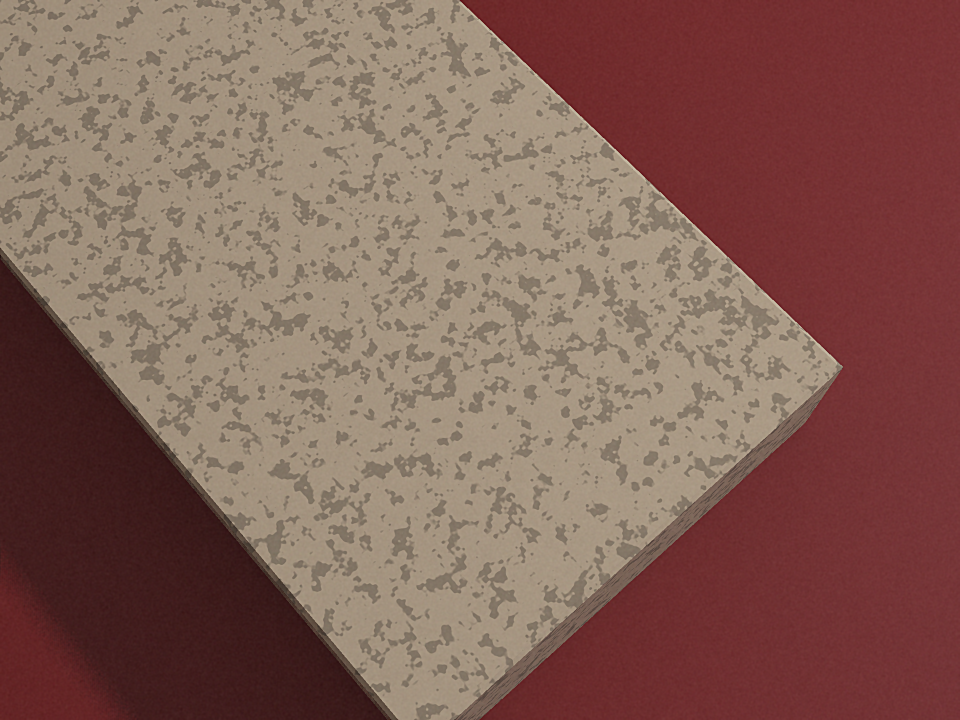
The distance separating the surface at (643, 273) and the surface at (474, 630) is roughly 71 millimetres.
Measured from the camera, the surface at (643, 273) is 249 millimetres away.
The distance of the surface at (734, 449) from the surface at (266, 326) is about 85 millimetres.
From where the picture was taken, the surface at (474, 630) is about 227 millimetres away.
Judging by eye, the surface at (266, 326) is 246 millimetres from the camera.
The distance from the camera to the surface at (734, 449) is 238 millimetres.
The estimated distance from the surface at (800, 427) to the surface at (70, 265) is 142 millimetres.
The camera is separated from the surface at (604, 377) by 243 millimetres.
